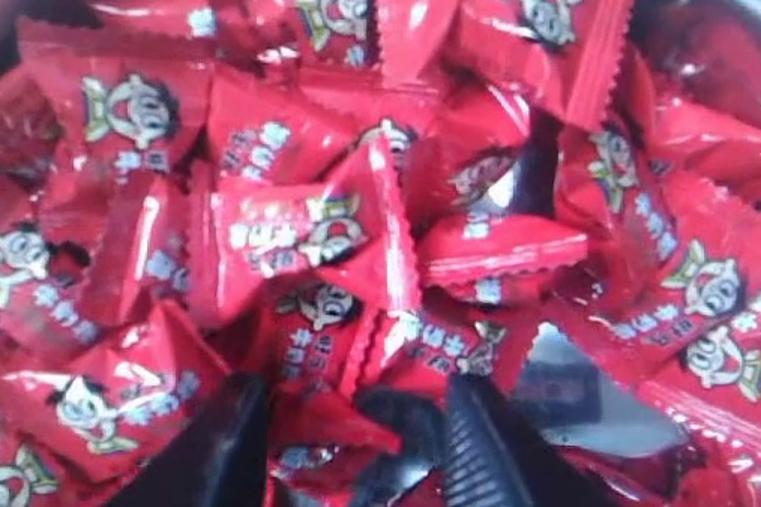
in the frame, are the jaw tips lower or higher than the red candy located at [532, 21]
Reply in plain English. In the frame, the jaw tips appear lower than the red candy located at [532, 21].
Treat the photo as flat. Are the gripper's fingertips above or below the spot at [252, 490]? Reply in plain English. In the photo, the gripper's fingertips are above the spot at [252, 490].
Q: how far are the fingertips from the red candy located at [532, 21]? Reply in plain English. The gap is 0.070 meters.
